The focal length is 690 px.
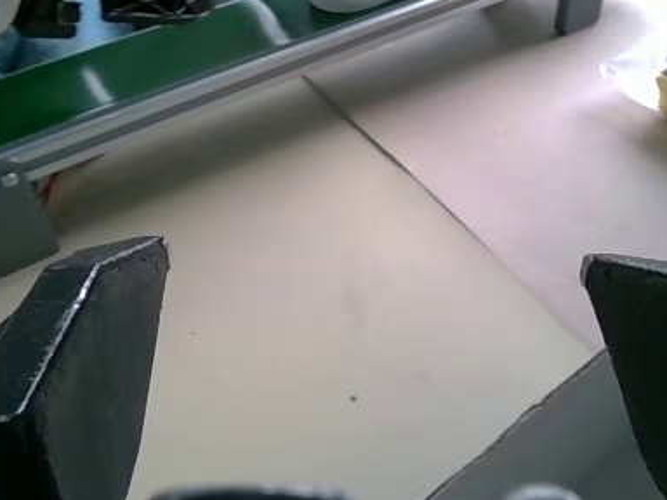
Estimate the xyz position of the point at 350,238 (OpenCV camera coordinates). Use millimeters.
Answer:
(9, -7, 376)

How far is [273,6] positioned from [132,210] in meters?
0.157

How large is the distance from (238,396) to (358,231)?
0.403 feet

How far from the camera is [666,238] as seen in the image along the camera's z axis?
36.7 cm

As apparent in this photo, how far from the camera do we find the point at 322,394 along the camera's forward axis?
0.297 meters

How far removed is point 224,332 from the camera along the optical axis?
1.073 ft

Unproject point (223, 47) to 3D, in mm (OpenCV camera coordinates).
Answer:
(-63, -117, 392)

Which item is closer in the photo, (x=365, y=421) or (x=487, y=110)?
(x=365, y=421)

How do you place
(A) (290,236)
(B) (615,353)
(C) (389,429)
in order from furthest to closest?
1. (A) (290,236)
2. (C) (389,429)
3. (B) (615,353)

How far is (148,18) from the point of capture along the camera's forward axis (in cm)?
35.0

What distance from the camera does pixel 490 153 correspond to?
1.411 ft

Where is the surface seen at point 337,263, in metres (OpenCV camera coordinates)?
(0.002, 0.006, 0.361)

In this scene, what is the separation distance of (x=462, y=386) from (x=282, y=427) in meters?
0.079

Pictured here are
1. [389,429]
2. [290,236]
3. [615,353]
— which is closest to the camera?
[615,353]

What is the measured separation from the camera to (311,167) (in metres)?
0.426

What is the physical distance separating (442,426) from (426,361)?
1.39 inches

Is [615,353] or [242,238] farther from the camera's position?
[242,238]

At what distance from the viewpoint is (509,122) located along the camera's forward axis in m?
0.454

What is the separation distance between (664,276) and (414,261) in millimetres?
277

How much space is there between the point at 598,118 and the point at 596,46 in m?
0.102

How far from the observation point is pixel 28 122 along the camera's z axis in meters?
0.352

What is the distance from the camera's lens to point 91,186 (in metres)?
0.417

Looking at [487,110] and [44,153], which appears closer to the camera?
[44,153]
